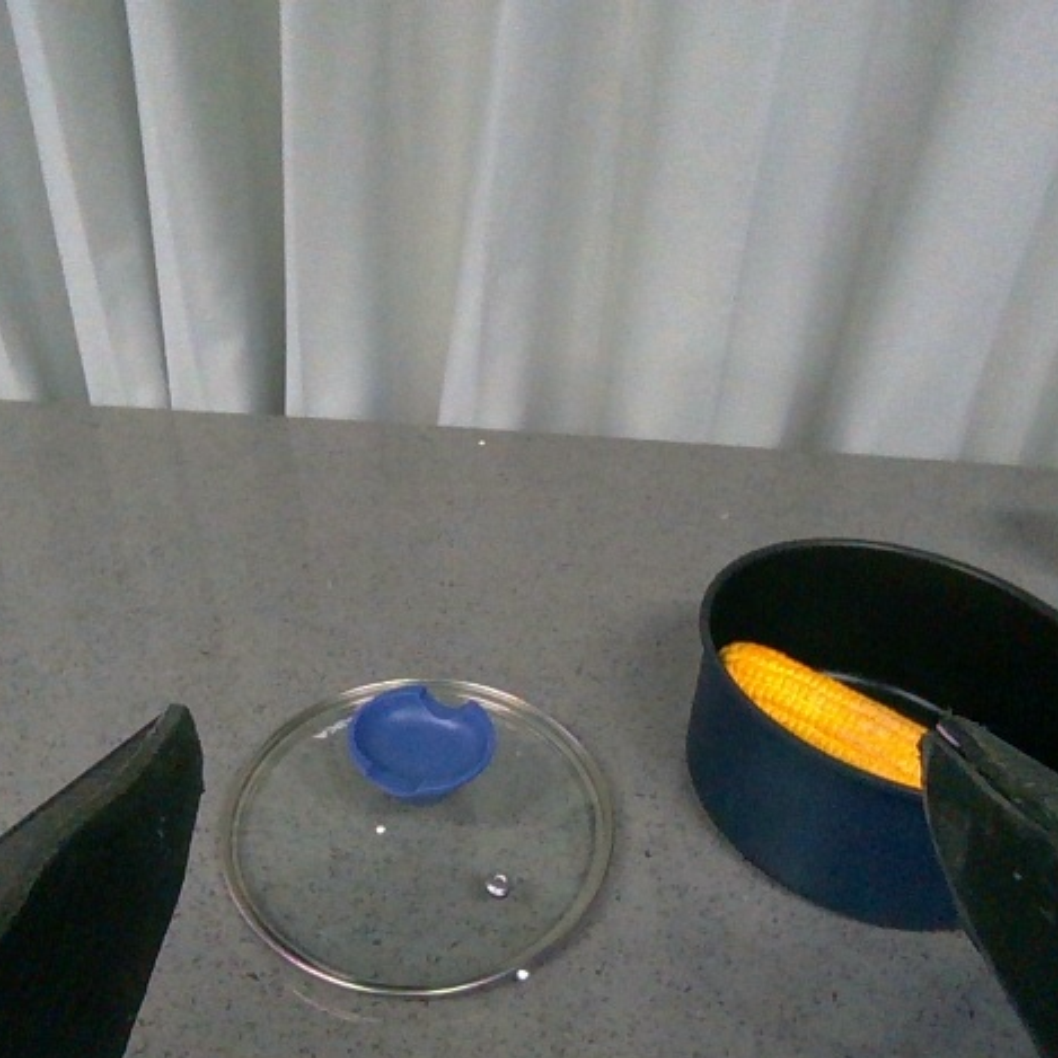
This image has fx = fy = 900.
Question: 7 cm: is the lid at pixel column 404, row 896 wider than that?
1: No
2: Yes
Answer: 2

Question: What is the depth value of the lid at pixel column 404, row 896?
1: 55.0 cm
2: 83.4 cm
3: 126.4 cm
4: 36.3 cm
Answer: 4

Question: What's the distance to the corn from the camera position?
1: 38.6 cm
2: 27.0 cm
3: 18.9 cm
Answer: 1

